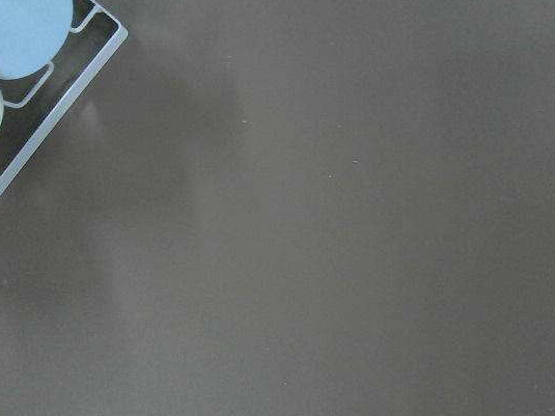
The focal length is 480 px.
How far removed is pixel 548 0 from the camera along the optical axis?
0.355 metres

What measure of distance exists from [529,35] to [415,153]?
4.80 inches

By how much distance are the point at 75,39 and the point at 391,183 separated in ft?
0.879

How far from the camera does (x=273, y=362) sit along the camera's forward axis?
0.360m

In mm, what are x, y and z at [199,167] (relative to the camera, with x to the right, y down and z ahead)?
(-59, -31, 370)

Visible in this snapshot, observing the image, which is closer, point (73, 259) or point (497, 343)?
point (497, 343)

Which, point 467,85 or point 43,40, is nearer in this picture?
point 43,40

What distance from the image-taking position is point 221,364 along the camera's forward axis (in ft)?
1.191

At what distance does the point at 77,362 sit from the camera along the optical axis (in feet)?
1.218

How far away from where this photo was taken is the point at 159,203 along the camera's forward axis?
1.218 feet

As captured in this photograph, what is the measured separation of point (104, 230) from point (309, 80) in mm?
195

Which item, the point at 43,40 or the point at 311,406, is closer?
the point at 43,40

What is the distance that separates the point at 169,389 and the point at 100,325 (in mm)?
72

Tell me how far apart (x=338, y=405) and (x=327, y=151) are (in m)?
0.188

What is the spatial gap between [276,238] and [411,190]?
0.350 feet

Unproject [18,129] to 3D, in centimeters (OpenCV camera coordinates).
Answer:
(-20.2, -6.2, 38.0)

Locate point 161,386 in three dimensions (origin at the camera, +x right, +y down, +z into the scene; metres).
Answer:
(-0.088, 0.135, 0.366)

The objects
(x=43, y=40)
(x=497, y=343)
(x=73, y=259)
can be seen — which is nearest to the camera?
(x=43, y=40)

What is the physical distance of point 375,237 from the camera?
1.175ft

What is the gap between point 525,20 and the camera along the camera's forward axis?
356mm

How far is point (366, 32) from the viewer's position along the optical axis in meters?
0.364

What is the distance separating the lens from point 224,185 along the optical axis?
368 millimetres

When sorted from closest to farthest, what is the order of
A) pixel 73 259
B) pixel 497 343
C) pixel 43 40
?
pixel 43 40 → pixel 497 343 → pixel 73 259
